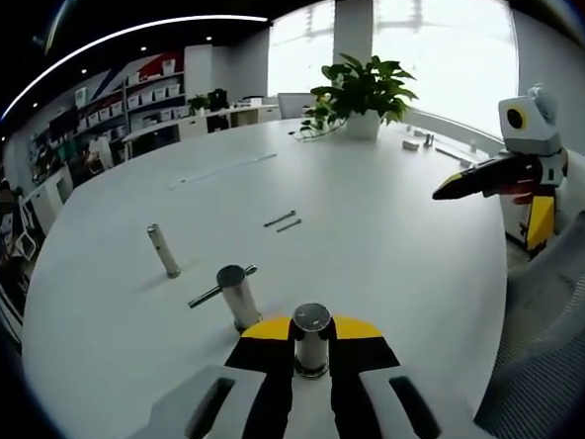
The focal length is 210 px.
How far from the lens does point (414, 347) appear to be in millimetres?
129

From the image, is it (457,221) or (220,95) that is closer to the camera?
(457,221)

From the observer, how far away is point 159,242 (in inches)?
6.96

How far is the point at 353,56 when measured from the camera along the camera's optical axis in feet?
6.782

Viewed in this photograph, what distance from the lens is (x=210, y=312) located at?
169mm

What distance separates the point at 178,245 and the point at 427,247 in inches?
13.02

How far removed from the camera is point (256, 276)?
20.7 centimetres

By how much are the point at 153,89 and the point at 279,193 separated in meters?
5.425

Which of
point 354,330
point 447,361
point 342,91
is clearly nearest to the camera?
point 354,330

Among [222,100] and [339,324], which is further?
[222,100]

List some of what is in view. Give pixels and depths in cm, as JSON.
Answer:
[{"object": "cotter pin", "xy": [208, 294], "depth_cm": 11.8}]

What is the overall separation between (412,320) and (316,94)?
0.801 m

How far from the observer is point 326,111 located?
0.680 metres

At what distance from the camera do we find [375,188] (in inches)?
14.83

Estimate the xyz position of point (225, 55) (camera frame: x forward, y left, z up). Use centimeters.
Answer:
(412.0, 188.6, 439.0)

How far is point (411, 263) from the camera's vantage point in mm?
212

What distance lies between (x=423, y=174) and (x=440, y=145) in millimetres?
661

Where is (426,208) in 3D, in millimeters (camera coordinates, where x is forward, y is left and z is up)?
(317, -237, 22)
